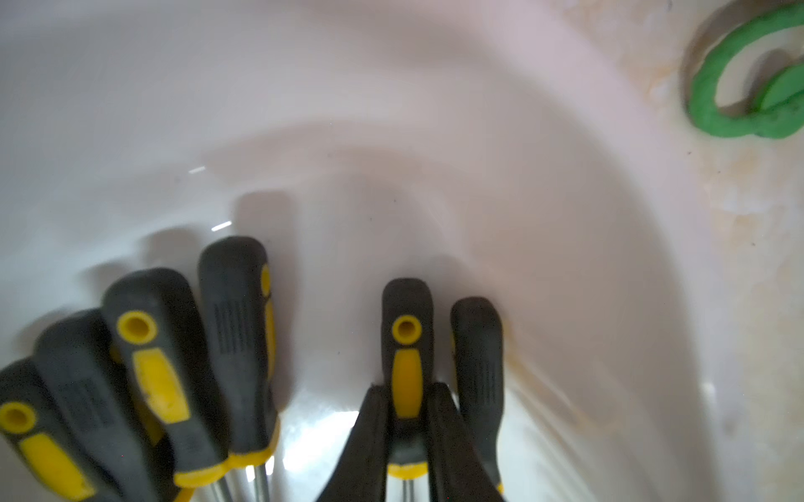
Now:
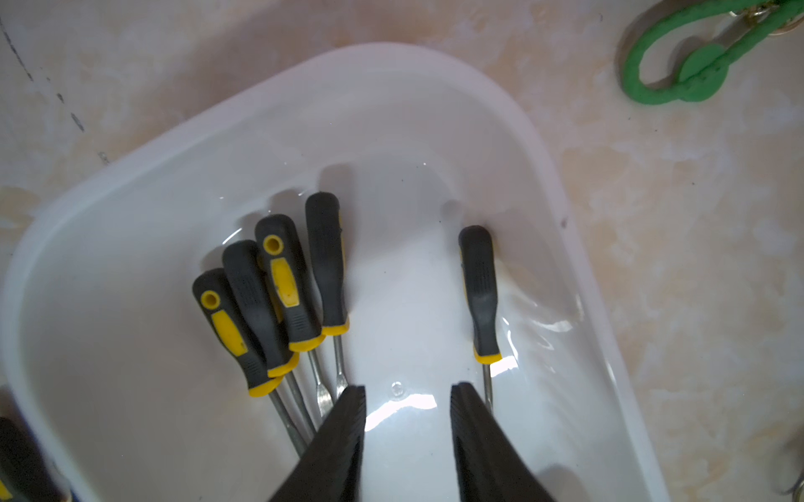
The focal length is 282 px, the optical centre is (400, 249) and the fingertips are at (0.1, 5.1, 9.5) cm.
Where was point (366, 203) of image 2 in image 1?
[314, 249]
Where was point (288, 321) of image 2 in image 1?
[173, 441]
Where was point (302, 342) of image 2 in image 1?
[196, 472]
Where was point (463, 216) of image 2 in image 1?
[461, 279]
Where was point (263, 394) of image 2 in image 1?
out of view
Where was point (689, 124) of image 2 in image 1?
[759, 168]
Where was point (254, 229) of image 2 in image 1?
[103, 299]
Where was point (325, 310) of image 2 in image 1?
[234, 427]
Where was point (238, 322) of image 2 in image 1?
[74, 451]
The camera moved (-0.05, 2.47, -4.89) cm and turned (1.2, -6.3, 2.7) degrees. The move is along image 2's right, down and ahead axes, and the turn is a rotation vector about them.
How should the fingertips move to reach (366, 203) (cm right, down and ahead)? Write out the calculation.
In image 1: (314, 249)
Lens distortion: small
Corrected for the turn = (314, 249) rotated by (-1.2, 6.3, -2.7) degrees = (347, 258)
Parallax in y = 258 − 203 = 55 px
Pixels from centre = 258 − 249 = 9 px
Depth = (focal length × move down − pixels from centre × move ahead) ÷ parallax = (282 × 2.47 − 9 × (-4.89)) ÷ 55 = (696.54 − (-44.01)) ÷ 55 = 740.55 ÷ 55 = 13.5 cm
Right of the camera ≈ -1.6 cm
Down from the camera ≈ -2.0 cm
Offset = (right, down, depth) − fingertips = (-1.6, -2.0, 13.5) − (0.1, 5.1, 9.5) = (-1.7, -7.1, 4.0) cm
Between the fingers? no
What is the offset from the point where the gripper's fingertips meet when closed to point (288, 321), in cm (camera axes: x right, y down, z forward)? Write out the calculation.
In image 1: (173, 441)
Lens distortion: small
Corrected for the turn = (173, 441) rotated by (-1.2, 6.3, -2.7) degrees = (226, 444)
Parallax in y = 444 − 321 = 123 px
Pixels from centre = 444 − 249 = 195 px
Depth = (focal length × move down − pixels from centre × move ahead) ÷ parallax = (282 × 2.47 − 195 × (-4.89)) ÷ 123 = (696.54 − (-953.55)) ÷ 123 = 1650.09 ÷ 123 = 13.4 cm
Right of the camera ≈ -5.3 cm
Down from the camera ≈ 3.2 cm
Offset = (right, down, depth) − fingertips = (-5.3, 3.2, 13.4) − (0.1, 5.1, 9.5) = (-5.4, -1.9, 3.9) cm
Between the fingers? no
